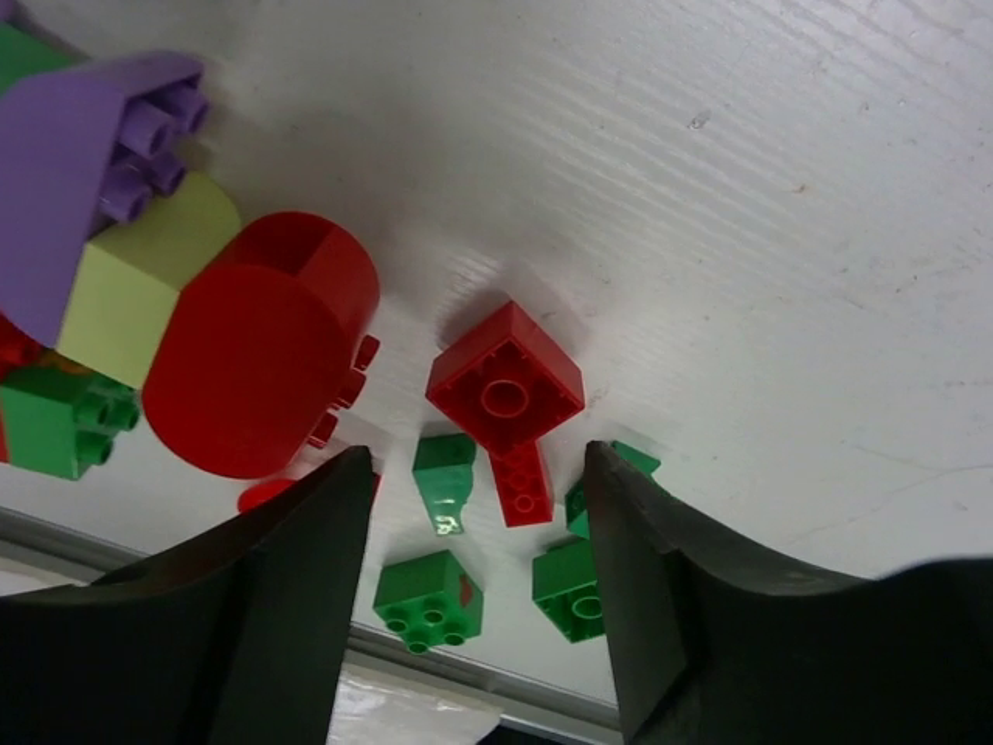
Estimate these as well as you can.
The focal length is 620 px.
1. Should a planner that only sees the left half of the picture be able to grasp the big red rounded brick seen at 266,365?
Yes
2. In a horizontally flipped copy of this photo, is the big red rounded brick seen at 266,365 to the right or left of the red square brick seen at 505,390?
Right
